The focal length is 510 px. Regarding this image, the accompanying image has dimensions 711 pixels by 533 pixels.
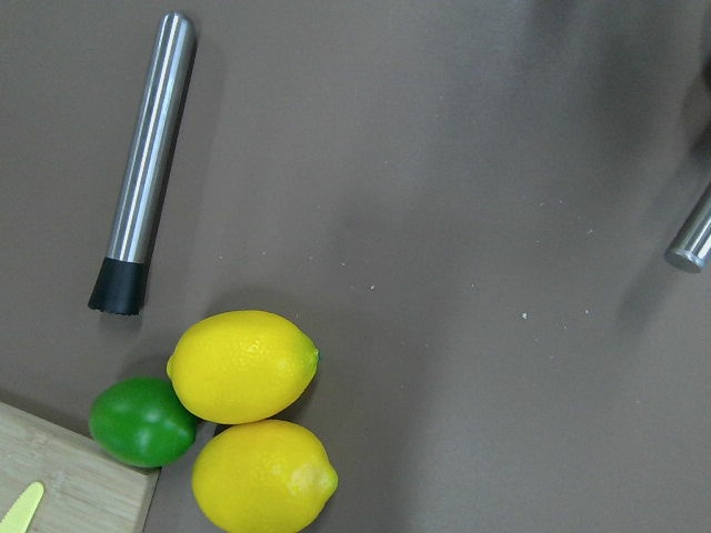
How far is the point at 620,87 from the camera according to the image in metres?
0.318

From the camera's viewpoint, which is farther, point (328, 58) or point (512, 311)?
point (328, 58)

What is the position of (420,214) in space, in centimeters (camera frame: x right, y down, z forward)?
(4.1, -3.3, 33.4)

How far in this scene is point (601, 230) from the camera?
0.317 m

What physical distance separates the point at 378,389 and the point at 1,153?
326 millimetres

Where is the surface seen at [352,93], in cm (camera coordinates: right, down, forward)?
(-0.3, -11.4, 34.3)

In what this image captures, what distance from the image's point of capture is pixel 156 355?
0.357 m

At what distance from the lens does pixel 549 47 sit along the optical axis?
32.5 centimetres

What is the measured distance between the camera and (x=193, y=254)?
0.355m

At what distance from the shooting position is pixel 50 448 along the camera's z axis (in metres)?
0.349

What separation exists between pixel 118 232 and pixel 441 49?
0.244 meters

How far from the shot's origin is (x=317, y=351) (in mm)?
315

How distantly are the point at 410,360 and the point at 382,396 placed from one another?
1.18 inches

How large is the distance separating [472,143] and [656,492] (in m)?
0.240

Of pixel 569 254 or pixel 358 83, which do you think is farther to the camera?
pixel 358 83

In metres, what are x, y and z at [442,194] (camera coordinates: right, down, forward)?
(0.055, -0.045, 0.332)

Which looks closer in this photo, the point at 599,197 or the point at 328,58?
the point at 599,197

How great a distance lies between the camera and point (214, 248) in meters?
0.353

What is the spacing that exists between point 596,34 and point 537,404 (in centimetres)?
23.4

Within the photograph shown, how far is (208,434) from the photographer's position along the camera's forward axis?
0.346 metres

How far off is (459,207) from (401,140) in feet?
0.190
